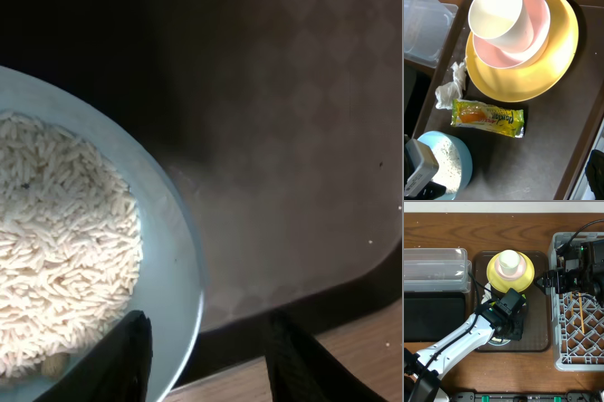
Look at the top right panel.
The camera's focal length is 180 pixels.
How far left/right must the TCP travel to sit in line with the green-and-yellow wrapper located at (487, 117)? Tell me briefly.
Answer:
Looks like 13 millimetres to the left.
Which one's closer to the fingers, the crumpled tissue located at (450, 84) or the white cup located at (496, 16)? Tell me briefly.
Answer:
Looks like the white cup.
Find: distance between gripper tips and the pale pink bowl located at (537, 34). Tell me briefly.
Answer:
Around 208 millimetres to the pale pink bowl located at (537, 34).
How deep is the green-and-yellow wrapper located at (487, 117) relative to the fingertips, in the gripper's pointing direction? Tell me briefly.
Answer:
About 194 millimetres, forward only.
